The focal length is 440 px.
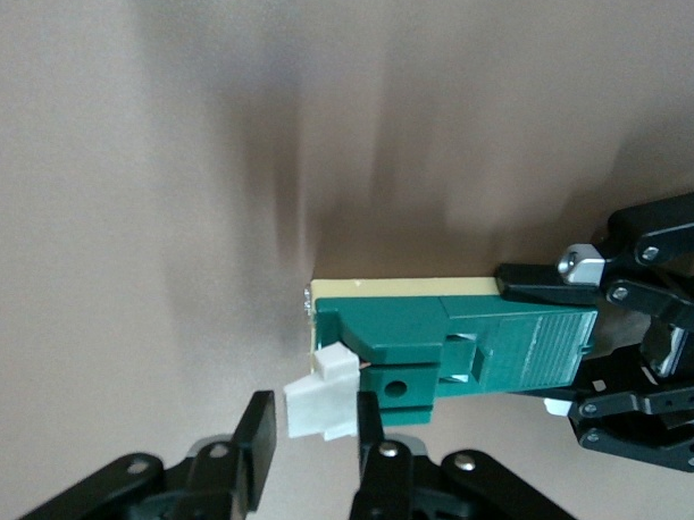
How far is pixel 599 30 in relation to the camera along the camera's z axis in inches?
6.22

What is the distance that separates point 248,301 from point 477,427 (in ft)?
0.49

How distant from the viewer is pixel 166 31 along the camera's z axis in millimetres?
143

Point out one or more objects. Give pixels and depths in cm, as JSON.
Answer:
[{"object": "white block", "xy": [322, 402], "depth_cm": 15.3}]

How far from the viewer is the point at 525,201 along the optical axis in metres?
0.19

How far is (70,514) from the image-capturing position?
0.303 ft

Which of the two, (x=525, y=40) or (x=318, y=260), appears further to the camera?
(x=318, y=260)

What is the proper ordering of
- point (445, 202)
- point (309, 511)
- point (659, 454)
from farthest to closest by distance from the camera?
point (309, 511) → point (659, 454) → point (445, 202)

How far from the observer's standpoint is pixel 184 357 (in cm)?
20.2

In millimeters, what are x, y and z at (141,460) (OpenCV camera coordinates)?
(-53, 51, 111)

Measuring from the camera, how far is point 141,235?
0.17 metres

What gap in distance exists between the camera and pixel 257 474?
132 mm

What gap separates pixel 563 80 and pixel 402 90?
0.202 ft

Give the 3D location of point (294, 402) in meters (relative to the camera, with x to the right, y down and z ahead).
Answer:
(-0.018, 0.049, 0.149)

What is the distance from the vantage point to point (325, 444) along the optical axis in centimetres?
23.9

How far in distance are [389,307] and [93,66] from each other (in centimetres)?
13.5

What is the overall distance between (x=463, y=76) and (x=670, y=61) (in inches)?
3.17

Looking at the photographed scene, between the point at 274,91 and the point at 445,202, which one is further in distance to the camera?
the point at 445,202
